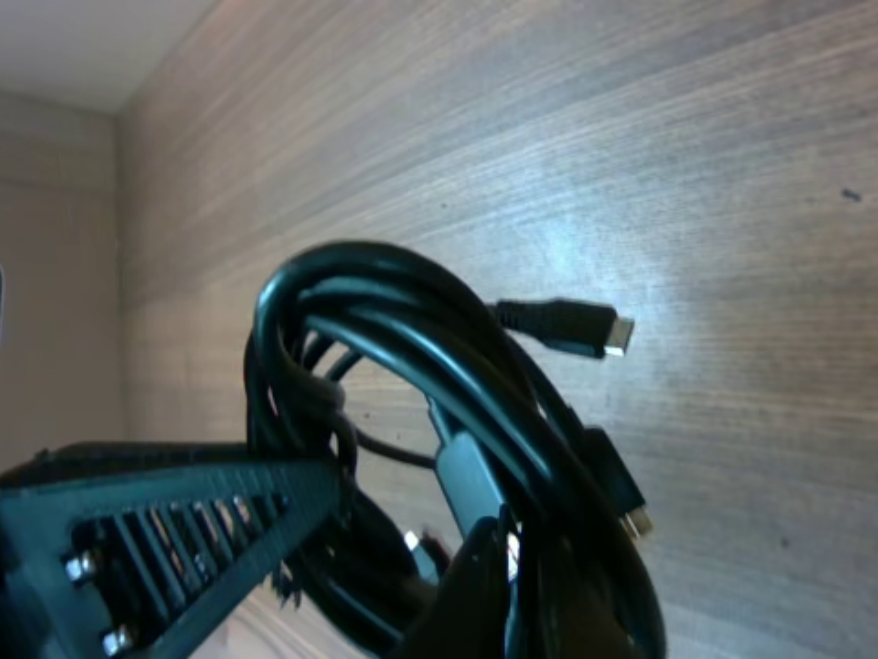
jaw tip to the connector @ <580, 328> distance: 8.1cm
